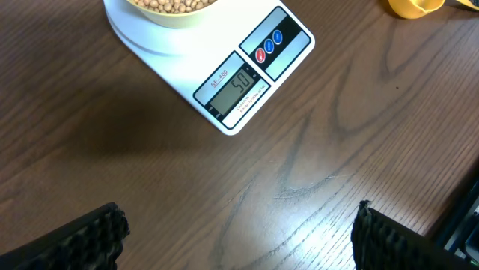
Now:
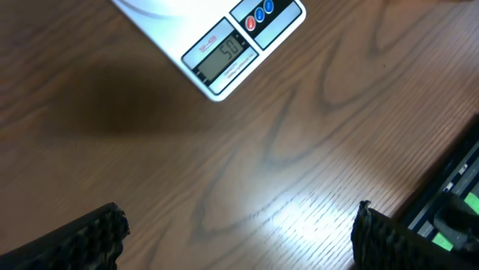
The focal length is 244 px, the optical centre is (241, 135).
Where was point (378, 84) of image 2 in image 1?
[392, 106]
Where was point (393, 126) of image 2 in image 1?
[411, 148]
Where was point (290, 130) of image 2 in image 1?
[307, 159]
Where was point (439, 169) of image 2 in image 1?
[465, 191]
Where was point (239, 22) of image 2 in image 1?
[249, 54]
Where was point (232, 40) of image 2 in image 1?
[243, 73]
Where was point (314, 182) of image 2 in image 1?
[335, 212]
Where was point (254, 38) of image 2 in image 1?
[265, 70]
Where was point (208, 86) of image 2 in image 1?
[221, 121]
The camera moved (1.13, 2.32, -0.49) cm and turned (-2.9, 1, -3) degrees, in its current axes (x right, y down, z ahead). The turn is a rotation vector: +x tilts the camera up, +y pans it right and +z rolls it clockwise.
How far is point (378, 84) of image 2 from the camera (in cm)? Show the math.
Same point in image 1: (392, 106)
Lens distortion: small
Corrected for the turn = (392, 106) rotated by (2.9, -1, 3) degrees = (389, 102)
Shift in y = 102 - 84 = 18 px
Pixels from centre = 102 - 135 = -33 px
Depth = (focal length · move down - pixels from centre · move ahead) / shift = (244 · 2.32 - (-33) · (-0.49)) / 18 = (566.08 - 16.17) / 18 = 549.91 / 18 = 30.6 cm
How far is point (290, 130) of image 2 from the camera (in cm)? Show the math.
Same point in image 1: (307, 159)
Lens distortion: small
Corrected for the turn = (307, 159) rotated by (2.9, -1, 3) degrees = (301, 150)
Shift in y = 150 - 130 = 20 px
Pixels from centre = 150 - 135 = 15 px
Depth = (focal length · move down - pixels from centre · move ahead) / shift = (244 · 2.32 - 15 · (-0.49)) / 20 = (566.08 - (-7.35)) / 20 = 573.43 / 20 = 28.7 cm
